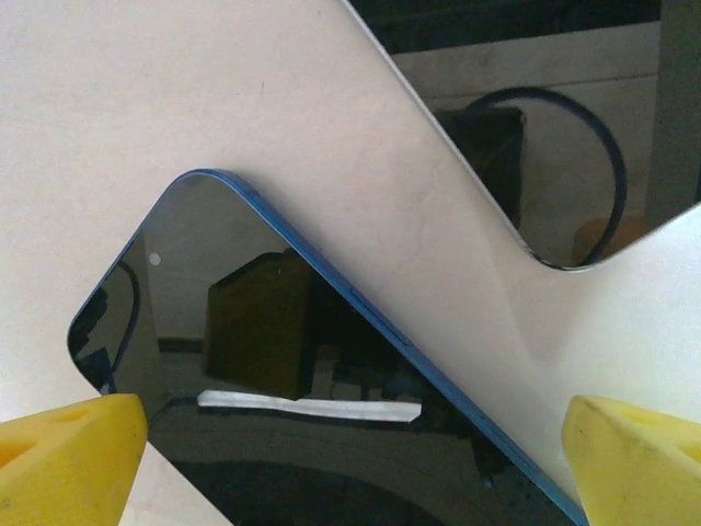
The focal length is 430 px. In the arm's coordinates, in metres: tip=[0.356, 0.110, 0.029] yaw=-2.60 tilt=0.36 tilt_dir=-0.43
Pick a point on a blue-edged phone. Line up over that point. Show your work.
Blue-edged phone: at (275, 363)
Going straight down, the gripper lands at: (360, 402)
Gap right in the picture ~ -0.021 m
Gap up in the picture ~ 0.008 m
Picture right, in the arm's axes = (cos(yaw), sin(yaw)) = (cos(-2.60), sin(-2.60)) = (-0.857, -0.516)
Picture up, in the arm's axes = (-sin(yaw), cos(yaw)) = (0.516, -0.857)
Move = gap right * picture right + gap up * picture up = -0.021 * (-0.857, -0.516) + 0.008 * (0.516, -0.857) = (0.022, 0.004) m
Goal = tip + move = (0.356, 0.110) + (0.022, 0.004) = (0.378, 0.114) m
Distance to move = sqrt(0.022**2 + 0.004**2) = 0.022 m
Lined up already (within 0.02 m)? 0.022 >= 0.02, so no
